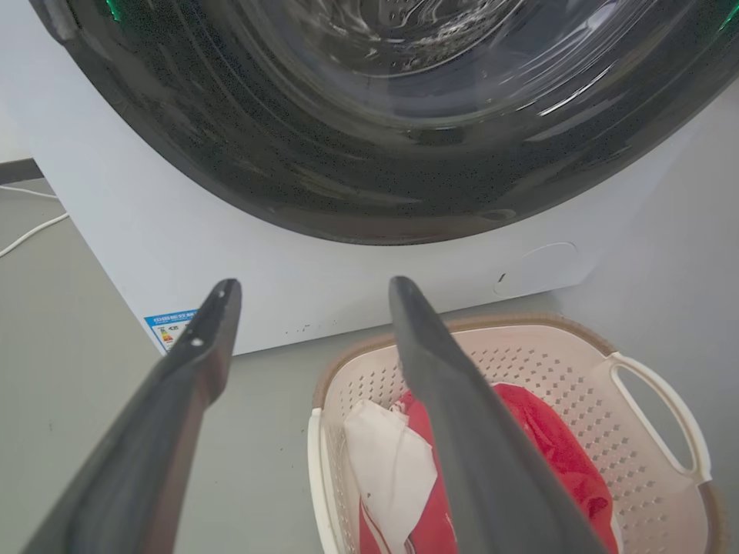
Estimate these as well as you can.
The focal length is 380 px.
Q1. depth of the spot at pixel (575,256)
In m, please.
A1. Roughly 0.542 m from the viewpoint.

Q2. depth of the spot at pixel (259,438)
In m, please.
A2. Roughly 0.453 m from the viewpoint.

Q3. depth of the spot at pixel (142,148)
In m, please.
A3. Roughly 0.249 m from the viewpoint.

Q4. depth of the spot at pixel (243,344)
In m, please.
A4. Roughly 0.477 m from the viewpoint.

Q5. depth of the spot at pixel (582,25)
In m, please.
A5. Roughly 0.296 m from the viewpoint.

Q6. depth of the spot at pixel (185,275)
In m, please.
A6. Roughly 0.357 m from the viewpoint.

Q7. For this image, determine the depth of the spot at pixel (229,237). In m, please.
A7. Somewhere near 0.337 m.

